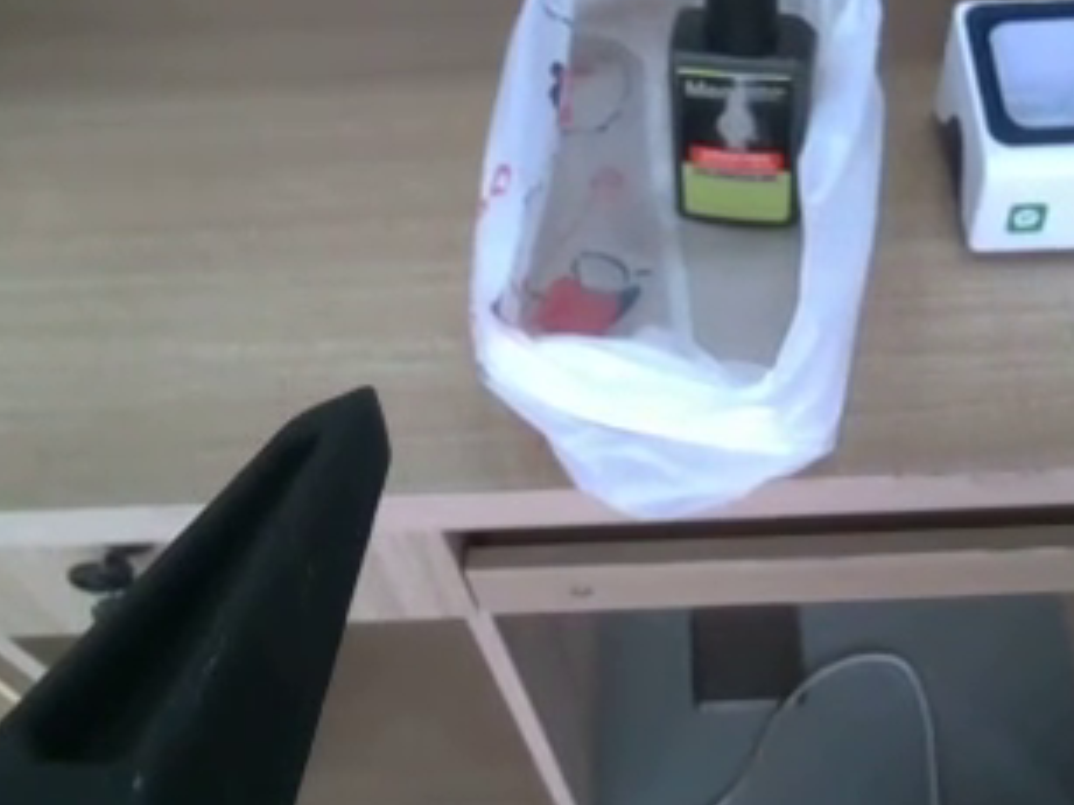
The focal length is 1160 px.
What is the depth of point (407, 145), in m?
0.609
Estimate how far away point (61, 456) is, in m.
0.502
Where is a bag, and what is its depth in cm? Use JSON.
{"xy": [599, 358], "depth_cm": 42.0}
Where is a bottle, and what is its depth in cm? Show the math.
Position in the image: (739, 61)
Edge pixels: (669, 85), (809, 85)
Span in pixels = 809 − 669 = 140 px
True span ≈ 6.1 cm
Distance = focal length × true span / span in pixels = 1160 × 6.1 / 140 = 50.5 cm
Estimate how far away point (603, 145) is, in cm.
59.9
